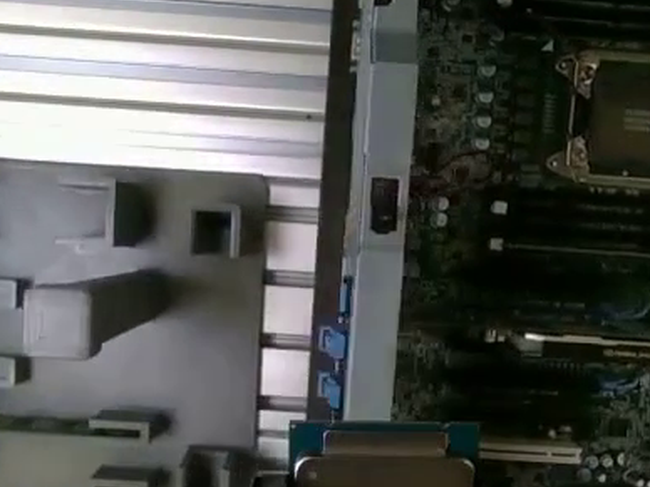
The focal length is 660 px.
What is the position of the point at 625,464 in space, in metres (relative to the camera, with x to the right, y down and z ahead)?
(0.184, 0.135, 0.390)

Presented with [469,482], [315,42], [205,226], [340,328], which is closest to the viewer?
[469,482]

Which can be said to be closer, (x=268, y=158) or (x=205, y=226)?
(x=205, y=226)

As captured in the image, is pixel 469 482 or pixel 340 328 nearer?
pixel 469 482

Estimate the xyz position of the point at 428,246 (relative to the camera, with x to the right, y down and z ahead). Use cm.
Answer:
(6.0, 0.2, 38.8)

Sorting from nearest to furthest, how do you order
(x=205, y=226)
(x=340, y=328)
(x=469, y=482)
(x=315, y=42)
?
(x=469, y=482), (x=340, y=328), (x=205, y=226), (x=315, y=42)

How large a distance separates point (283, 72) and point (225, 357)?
0.18 metres

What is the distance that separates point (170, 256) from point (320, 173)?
10.4 cm

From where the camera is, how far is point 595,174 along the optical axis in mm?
387

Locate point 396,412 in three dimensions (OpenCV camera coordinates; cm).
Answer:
(4.3, 10.1, 39.0)

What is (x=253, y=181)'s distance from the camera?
0.41 metres

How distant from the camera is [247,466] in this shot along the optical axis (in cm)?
40.5

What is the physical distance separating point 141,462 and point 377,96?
0.930 ft

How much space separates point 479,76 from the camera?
0.38 m

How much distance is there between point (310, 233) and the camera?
409 millimetres

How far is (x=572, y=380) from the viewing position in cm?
38.9

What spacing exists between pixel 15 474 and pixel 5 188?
0.584 ft

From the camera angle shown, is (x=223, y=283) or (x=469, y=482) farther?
(x=223, y=283)

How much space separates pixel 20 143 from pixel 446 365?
0.29m

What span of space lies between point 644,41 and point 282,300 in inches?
10.25

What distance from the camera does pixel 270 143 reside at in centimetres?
40.8

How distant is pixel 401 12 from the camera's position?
251 millimetres

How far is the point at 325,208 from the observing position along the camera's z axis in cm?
39.3
